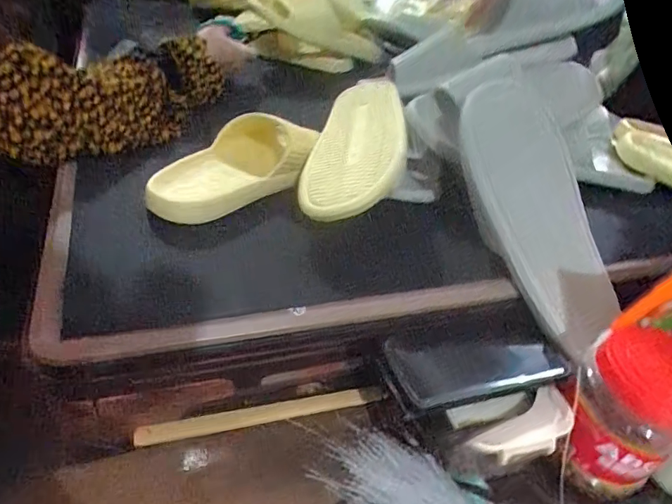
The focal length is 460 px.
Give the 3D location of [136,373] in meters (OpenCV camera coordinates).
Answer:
(-0.148, 0.090, 0.338)

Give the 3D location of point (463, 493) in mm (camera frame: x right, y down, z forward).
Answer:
(104, 198, 373)

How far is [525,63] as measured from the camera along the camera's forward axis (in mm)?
537

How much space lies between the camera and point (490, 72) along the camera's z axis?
0.51 meters

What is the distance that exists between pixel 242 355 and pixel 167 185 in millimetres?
186

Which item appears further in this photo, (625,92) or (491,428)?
(625,92)

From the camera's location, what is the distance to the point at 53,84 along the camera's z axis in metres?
0.43

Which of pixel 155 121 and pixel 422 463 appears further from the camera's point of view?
pixel 155 121

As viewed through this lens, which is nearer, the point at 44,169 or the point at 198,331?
the point at 198,331

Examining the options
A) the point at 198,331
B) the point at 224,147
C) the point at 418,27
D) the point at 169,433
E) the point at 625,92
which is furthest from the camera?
the point at 625,92

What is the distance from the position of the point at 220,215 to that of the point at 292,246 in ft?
0.25

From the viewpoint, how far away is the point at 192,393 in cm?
37.1

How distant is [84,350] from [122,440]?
0.10 meters

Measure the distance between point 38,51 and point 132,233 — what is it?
0.19 m

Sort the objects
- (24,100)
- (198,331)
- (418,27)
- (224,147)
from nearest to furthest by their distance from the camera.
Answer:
(198,331) < (24,100) < (224,147) < (418,27)

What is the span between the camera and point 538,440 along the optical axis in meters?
0.36

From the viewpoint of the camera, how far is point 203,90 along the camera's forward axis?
2.047ft

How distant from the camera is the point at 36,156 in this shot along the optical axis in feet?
1.44

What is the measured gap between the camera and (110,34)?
21.64 inches

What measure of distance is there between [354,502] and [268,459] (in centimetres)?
7.9

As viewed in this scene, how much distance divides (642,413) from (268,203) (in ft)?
1.22

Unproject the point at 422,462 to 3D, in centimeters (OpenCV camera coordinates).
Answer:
(7.4, 17.9, 38.8)

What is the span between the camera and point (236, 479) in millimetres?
368
